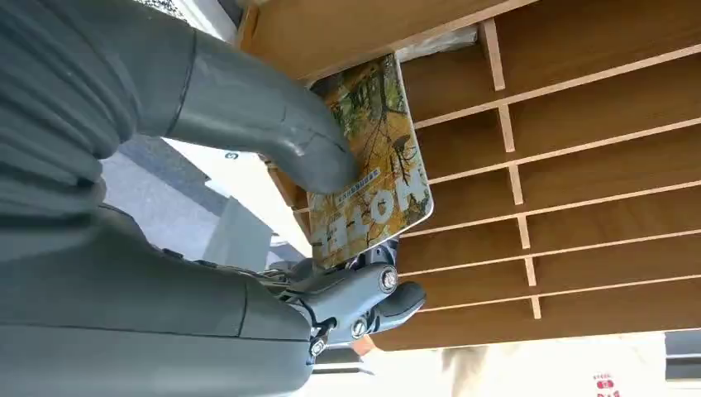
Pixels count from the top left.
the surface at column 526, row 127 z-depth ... 0.154 metres
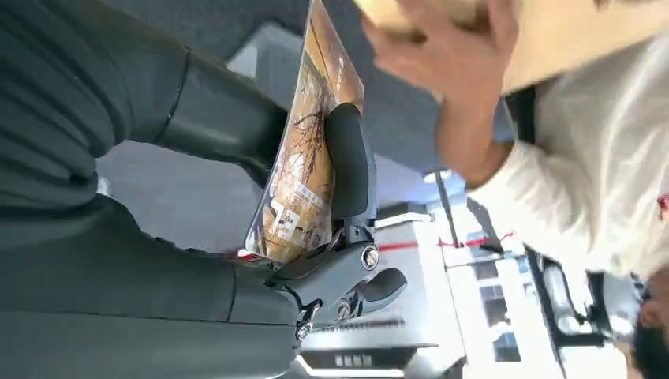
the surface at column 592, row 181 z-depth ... 0.571 metres
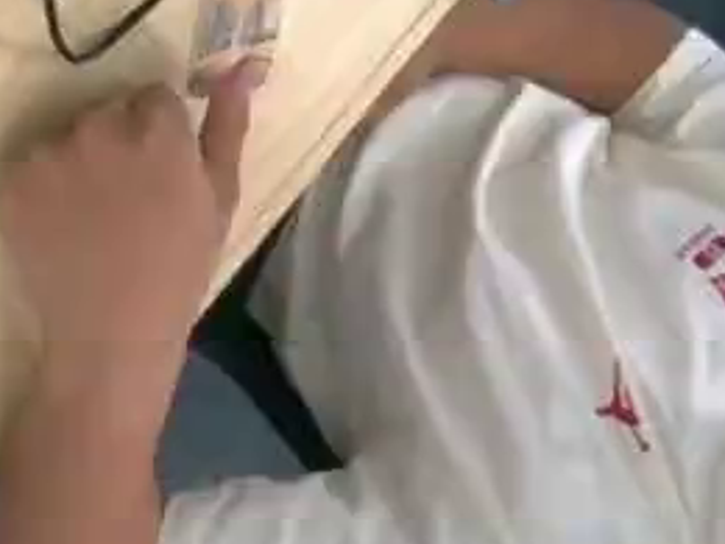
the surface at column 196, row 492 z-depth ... 0.750 metres
